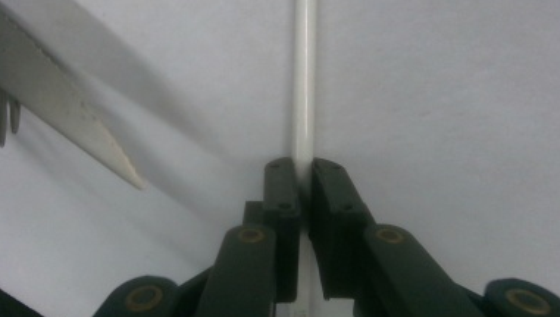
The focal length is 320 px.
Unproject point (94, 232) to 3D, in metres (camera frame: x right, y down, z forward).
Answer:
(-0.068, 0.027, 0.116)

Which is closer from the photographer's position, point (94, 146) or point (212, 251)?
point (94, 146)

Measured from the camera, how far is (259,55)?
0.339ft

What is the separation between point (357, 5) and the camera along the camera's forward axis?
10.0 centimetres

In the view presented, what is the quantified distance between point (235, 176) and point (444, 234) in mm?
77

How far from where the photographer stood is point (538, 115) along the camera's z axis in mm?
105

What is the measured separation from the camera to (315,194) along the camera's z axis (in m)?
0.086

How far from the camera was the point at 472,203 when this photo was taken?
0.365 feet

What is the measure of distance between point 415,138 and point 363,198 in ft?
0.087

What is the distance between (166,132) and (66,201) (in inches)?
1.81

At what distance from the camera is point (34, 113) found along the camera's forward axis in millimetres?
84

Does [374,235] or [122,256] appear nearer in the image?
[374,235]

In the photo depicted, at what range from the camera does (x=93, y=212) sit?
114 millimetres

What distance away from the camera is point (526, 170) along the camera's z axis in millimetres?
109

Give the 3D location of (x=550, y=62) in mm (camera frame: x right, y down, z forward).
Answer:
(85, -30, 102)

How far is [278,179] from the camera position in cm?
8.3

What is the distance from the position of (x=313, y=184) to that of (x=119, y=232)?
7.7cm

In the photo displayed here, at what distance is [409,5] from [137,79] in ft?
0.296

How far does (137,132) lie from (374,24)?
86mm

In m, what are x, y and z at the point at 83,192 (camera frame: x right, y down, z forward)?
(-0.071, 0.012, 0.113)

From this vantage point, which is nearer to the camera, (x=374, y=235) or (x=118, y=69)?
(x=374, y=235)
